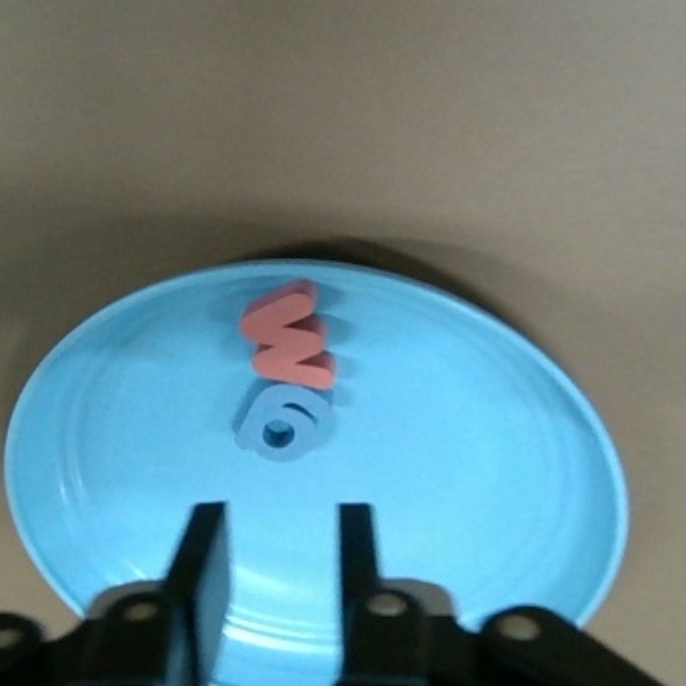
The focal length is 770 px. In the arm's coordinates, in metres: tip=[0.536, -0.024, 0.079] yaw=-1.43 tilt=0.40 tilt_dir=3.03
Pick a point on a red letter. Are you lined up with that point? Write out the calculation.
Red letter: at (289, 337)
Where the gripper would land: (319, 344)
Offset right in the image ≈ -0.009 m
Offset up in the image ≈ 0.002 m
Image right, in the arm's axes = (cos(yaw), sin(yaw)) = (cos(-1.43), sin(-1.43)) = (0.140, -0.990)
Image up, in the arm's axes = (-sin(yaw), cos(yaw)) = (0.990, 0.140)
Move = offset right · image right + offset up · image up = -0.009 · (0.140, -0.990) + 0.002 · (0.990, 0.140) = (0.001, 0.009) m
Goal = tip + move = (0.536, -0.024) + (0.001, 0.009) = (0.537, -0.015) m
Distance to move = √(0.001² + 0.009²) = 0.009 m
Lined up (within 0.02 m)? 0.009 < 0.02, so yes
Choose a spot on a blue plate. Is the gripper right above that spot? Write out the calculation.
Blue plate: at (488, 480)
Where the gripper would land: (319, 344)
Offset right in the image ≈ 0.055 m
Offset up in the image ≈ -0.056 m
Image right, in the arm's axes = (cos(yaw), sin(yaw)) = (cos(-1.43), sin(-1.43)) = (0.140, -0.990)
Image up, in the arm's axes = (-sin(yaw), cos(yaw)) = (0.990, 0.140)
Move = offset right · image right + offset up · image up = 0.055 · (0.140, -0.990) + (-0.056) · (0.990, 0.140) = (-0.048, -0.062) m
Goal = tip + move = (0.536, -0.024) + (-0.048, -0.062) = (0.488, -0.086) m
Distance to move = √((-0.048)² + (-0.062)²) = 0.078 m
Lined up (within 0.02 m)? 0.078 ≥ 0.02, so no
